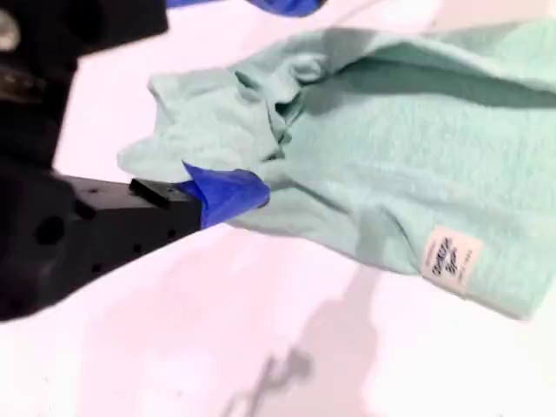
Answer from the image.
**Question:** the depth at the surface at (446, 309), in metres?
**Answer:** 0.135 metres or so.

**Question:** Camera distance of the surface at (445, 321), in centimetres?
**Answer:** That's 13.5 centimetres.

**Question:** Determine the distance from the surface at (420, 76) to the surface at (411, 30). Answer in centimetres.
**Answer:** It's about 2.4 centimetres.

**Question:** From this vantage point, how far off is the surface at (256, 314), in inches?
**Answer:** Somewhere near 7.4 inches.

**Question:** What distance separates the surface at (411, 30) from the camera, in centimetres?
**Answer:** 15.0 centimetres, roughly.

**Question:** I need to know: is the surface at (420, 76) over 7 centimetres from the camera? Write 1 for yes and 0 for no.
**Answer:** 1

